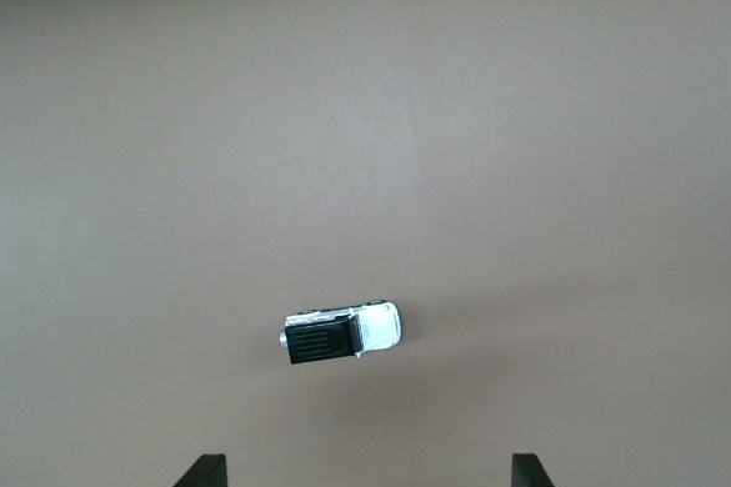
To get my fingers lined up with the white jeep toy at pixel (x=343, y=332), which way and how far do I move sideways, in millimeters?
53 mm left

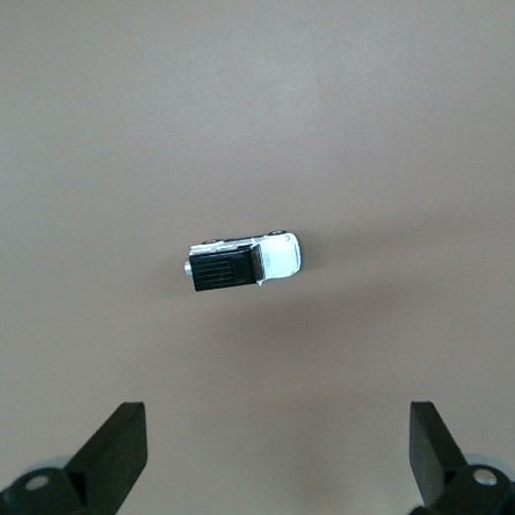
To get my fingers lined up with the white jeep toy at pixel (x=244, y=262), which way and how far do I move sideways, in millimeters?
61 mm left

